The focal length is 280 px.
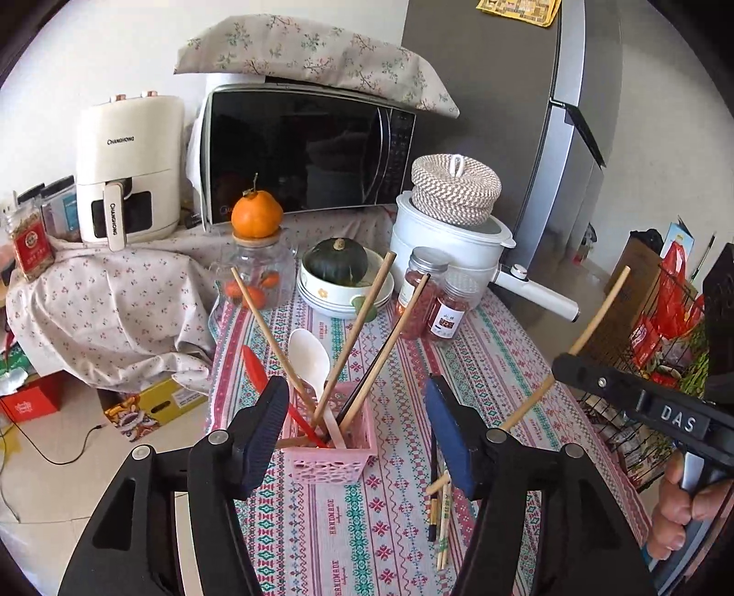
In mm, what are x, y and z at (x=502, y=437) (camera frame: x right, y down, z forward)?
(45, 40, 73)

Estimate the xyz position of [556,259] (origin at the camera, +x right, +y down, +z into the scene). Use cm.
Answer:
(70.8, -17.9, 81.6)

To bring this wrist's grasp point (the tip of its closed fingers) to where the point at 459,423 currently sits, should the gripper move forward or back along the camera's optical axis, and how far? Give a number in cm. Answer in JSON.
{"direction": "back", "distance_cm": 4.6}

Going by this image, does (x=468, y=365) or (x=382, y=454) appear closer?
(x=382, y=454)

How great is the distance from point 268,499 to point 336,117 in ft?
1.993

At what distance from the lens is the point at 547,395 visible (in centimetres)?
39.7

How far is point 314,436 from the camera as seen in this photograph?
0.232 m

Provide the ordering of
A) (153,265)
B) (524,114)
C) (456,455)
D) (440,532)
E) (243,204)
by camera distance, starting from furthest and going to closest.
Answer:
1. (524,114)
2. (153,265)
3. (243,204)
4. (440,532)
5. (456,455)

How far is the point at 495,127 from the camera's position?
548 millimetres

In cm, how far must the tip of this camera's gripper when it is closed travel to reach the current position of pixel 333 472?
16.6

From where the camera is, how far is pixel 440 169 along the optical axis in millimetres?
440

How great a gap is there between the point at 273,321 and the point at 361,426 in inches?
10.07

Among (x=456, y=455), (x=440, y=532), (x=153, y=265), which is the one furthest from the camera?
(x=153, y=265)

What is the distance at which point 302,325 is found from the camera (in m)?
0.457

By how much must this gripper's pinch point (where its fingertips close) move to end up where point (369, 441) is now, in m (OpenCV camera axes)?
(0.009, 0.075, 0.086)

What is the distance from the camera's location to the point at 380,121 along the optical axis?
0.495 m

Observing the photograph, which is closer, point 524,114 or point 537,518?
point 537,518

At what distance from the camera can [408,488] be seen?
0.267m

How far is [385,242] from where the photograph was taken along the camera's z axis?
78.2 centimetres

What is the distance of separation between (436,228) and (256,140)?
340 mm

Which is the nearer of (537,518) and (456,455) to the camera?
(456,455)

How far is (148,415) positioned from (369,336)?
1.778 ft

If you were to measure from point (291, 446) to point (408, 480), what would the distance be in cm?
15.8

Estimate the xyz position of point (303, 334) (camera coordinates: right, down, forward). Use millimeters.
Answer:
(-49, 22, 244)

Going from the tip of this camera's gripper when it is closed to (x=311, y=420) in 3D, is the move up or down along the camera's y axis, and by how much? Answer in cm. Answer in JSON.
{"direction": "down", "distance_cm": 6.7}

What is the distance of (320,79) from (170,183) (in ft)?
1.109

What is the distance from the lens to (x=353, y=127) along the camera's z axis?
1.581ft
